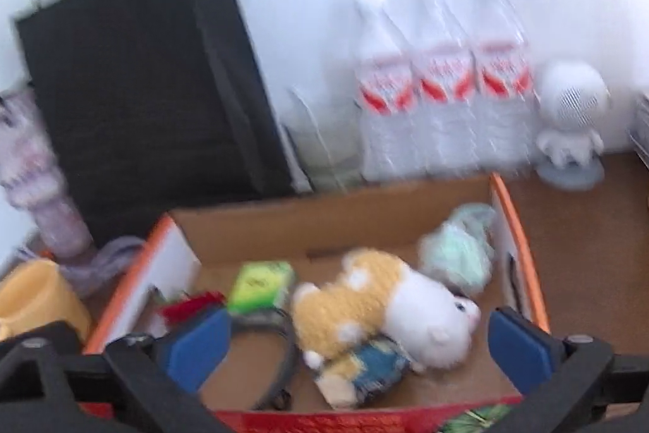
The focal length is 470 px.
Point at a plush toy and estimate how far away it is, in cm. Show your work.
Position in the image: (377, 294)
Opposite edges: (292, 308), (479, 313)
Span in the image = √((479 − 292)² + (313 − 308)²) = 187 px
Actual span ≈ 14.1 cm
Distance from the camera = focal length × actual span / span in the image = 470 × 14.1 / 187 = 35.4 cm
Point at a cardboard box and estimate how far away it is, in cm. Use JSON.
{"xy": [194, 248], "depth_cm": 48.4}
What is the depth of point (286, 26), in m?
0.496
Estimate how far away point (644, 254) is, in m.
0.381
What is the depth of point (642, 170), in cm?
48.8
